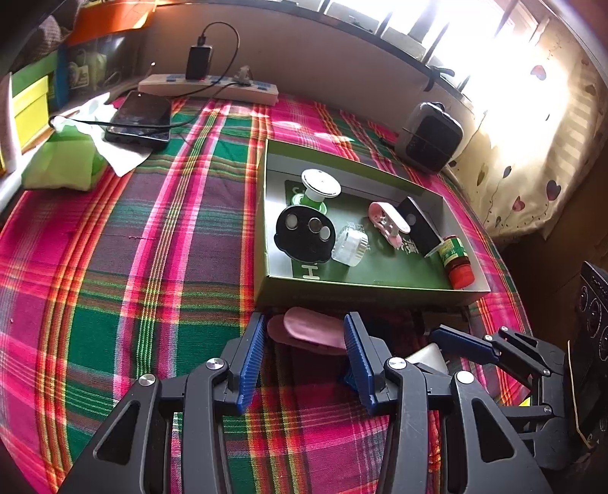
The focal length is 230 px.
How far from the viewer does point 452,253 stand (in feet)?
0.732

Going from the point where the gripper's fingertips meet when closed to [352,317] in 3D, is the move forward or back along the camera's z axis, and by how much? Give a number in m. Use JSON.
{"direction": "back", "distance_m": 0.019}

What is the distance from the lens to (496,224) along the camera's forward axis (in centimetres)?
49.2

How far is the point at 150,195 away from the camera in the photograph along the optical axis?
16.0 centimetres

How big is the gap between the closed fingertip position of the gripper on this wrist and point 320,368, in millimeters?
35

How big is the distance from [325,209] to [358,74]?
0.453 meters

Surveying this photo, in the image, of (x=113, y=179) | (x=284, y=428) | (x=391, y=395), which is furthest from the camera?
(x=113, y=179)

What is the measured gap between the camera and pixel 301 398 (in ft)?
0.389

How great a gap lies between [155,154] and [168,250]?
125 millimetres

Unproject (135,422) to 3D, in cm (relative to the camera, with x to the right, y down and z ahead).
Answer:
(-5.3, 5.2, 4.5)

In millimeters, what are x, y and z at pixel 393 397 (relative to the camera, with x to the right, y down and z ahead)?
(31, 47, 65)

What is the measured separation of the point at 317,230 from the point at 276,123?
0.237 m

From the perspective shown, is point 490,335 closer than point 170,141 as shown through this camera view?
Yes

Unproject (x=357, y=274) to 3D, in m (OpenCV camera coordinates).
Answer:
(0.043, 0.013, 0.184)

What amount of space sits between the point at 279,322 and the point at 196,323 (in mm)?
49

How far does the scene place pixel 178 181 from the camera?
17.8cm

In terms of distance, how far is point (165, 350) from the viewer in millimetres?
108

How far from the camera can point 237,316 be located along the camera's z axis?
0.442 feet

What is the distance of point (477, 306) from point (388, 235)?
0.523ft

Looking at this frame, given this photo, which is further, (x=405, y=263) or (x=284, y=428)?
(x=405, y=263)

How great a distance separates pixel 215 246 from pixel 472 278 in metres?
0.252

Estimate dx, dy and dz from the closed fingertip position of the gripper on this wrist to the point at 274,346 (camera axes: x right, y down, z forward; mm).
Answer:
(-17, 18, 2)

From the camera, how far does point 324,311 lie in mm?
155

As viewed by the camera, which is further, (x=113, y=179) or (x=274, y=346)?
(x=113, y=179)

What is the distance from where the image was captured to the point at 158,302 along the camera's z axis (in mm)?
121

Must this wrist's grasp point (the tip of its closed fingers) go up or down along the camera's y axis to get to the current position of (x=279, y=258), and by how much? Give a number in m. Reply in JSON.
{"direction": "up", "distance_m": 0.035}

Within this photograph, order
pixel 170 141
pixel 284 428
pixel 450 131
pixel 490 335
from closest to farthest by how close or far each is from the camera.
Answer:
pixel 284 428 → pixel 490 335 → pixel 170 141 → pixel 450 131
